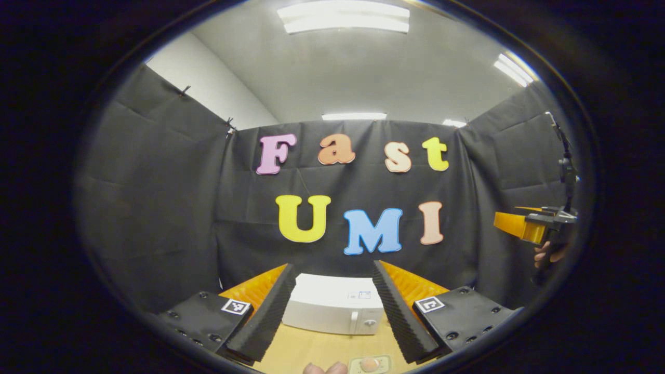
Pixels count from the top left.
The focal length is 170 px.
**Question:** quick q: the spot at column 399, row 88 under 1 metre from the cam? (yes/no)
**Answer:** no

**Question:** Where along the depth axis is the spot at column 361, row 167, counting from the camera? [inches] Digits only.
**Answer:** 41.8

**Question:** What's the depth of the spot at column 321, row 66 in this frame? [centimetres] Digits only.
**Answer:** 178.9

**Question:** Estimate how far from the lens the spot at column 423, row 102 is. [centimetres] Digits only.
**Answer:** 225.3

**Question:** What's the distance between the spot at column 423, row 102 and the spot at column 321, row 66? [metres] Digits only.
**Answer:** 1.871

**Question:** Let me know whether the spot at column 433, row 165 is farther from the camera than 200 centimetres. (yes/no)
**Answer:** no

